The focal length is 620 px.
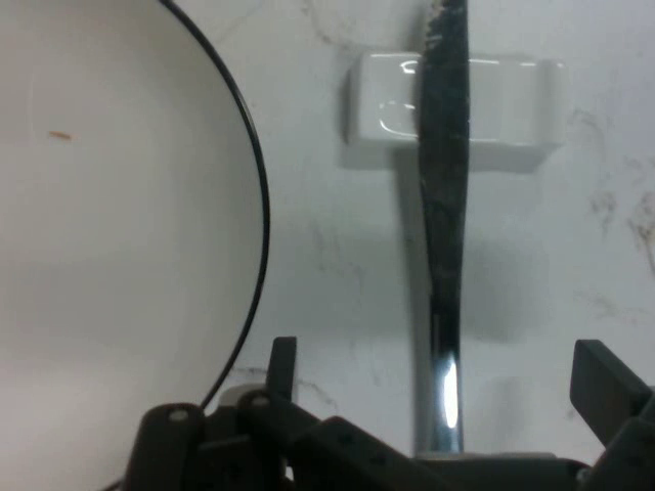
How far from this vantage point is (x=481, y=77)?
0.714ft

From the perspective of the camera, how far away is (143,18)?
0.199m

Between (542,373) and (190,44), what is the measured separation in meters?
0.168

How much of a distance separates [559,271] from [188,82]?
149mm

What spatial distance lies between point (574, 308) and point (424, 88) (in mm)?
99

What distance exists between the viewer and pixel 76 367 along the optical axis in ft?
0.692

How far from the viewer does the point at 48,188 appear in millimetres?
213

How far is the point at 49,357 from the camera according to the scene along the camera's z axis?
0.210 metres

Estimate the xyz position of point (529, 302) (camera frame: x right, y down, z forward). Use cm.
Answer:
(7.4, 2.1, 23.0)

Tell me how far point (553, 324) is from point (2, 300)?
0.194 metres

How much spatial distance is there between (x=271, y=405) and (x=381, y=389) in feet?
0.337

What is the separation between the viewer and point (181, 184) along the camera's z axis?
0.708 ft

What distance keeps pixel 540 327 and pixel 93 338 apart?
159 mm

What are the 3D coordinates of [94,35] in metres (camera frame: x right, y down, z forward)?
(-0.078, -0.070, 0.208)

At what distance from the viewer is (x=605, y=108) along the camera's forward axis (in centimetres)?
23.5

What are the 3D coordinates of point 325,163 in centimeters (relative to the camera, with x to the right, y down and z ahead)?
(-0.1, -3.0, 22.5)

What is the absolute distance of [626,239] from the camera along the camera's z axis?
234 millimetres

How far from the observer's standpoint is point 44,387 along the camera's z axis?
20.9cm
